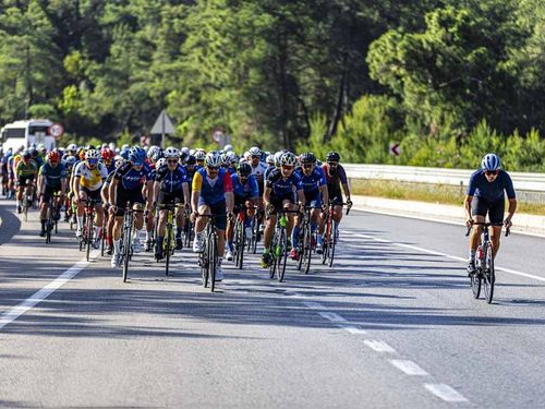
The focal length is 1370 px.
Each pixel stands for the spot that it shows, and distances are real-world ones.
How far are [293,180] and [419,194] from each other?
2836 cm

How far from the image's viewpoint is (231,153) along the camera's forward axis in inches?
1126

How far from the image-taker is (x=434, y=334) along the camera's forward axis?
14062mm

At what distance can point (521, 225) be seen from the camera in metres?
36.0

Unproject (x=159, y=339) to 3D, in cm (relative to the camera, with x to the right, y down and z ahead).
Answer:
(-111, 133, 1352)

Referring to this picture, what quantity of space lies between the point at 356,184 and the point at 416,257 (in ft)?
102

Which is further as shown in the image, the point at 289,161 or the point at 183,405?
the point at 289,161

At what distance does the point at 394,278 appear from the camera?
21.0 m

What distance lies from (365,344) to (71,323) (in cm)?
350

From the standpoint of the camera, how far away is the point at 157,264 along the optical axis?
23.3 m

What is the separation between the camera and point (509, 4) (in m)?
69.9

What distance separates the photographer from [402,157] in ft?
201

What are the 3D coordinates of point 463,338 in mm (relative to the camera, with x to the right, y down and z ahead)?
(1911, 1339, 13668)

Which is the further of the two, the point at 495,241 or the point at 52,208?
the point at 52,208

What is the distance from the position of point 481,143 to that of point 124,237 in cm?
3423

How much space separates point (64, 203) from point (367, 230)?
7609 millimetres

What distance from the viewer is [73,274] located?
21.4 metres

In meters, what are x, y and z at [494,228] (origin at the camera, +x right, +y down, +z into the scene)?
(2.89, 0.31, 17.80)

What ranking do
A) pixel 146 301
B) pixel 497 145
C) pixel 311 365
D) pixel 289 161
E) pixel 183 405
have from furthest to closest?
pixel 497 145 → pixel 289 161 → pixel 146 301 → pixel 311 365 → pixel 183 405

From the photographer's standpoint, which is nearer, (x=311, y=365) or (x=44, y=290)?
(x=311, y=365)

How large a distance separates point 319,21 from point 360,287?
60.3 meters

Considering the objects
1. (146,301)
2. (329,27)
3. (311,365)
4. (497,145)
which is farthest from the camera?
(329,27)

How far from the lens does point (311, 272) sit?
22.2 metres
